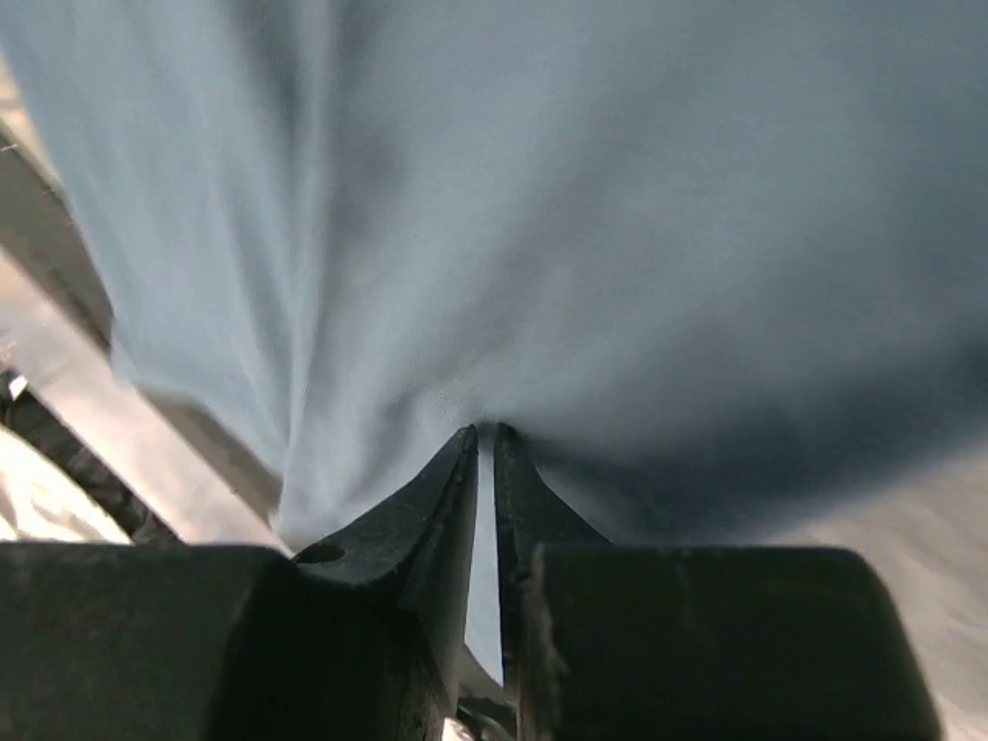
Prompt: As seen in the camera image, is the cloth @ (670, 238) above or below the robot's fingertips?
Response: Above

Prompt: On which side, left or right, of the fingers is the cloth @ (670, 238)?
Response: Right

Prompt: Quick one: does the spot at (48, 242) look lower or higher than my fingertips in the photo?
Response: Higher

